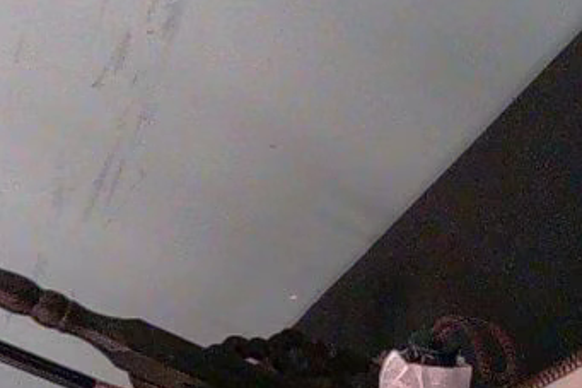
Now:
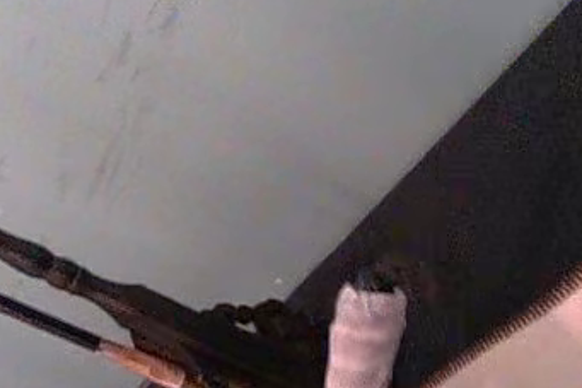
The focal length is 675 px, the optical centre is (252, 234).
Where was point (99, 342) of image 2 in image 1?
[94, 385]
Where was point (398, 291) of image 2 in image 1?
[461, 361]
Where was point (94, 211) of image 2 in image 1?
[93, 226]
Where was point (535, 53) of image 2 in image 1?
[577, 51]
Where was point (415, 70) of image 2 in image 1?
[442, 71]
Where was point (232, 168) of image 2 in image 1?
[242, 179]
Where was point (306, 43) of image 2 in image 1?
[321, 43]
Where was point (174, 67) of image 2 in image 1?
[177, 71]
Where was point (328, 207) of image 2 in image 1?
[346, 221]
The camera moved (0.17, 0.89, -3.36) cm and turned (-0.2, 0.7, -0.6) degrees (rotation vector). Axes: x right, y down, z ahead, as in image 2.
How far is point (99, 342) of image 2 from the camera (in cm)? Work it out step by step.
In image 1: (94, 385)
Lens distortion: small
With the camera's turn undone = (94, 385) rotated by (0.2, -0.7, 0.6) degrees = (84, 381)
Shift in y = 381 - 342 = 39 px
Pixels from centre = 381 - 234 = 147 px
Depth = (focal length * move down - pixels from centre * move ahead) / shift = (675 * 0.89 - 147 * (-3.36)) / 39 = (600.75 - (-493.92)) / 39 = 1094.67 / 39 = 28.1 cm
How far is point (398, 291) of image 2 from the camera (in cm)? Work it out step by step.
In image 1: (461, 361)
Lens distortion: small
With the camera's turn undone = (461, 361) rotated by (0.2, -0.7, 0.6) degrees = (451, 360)
Shift in y = 360 - 291 = 69 px
Pixels from centre = 360 - 234 = 126 px
Depth = (focal length * move down - pixels from centre * move ahead) / shift = (675 * 0.89 - 126 * (-3.36)) / 69 = (600.75 - (-423.36)) / 69 = 1024.11 / 69 = 14.8 cm
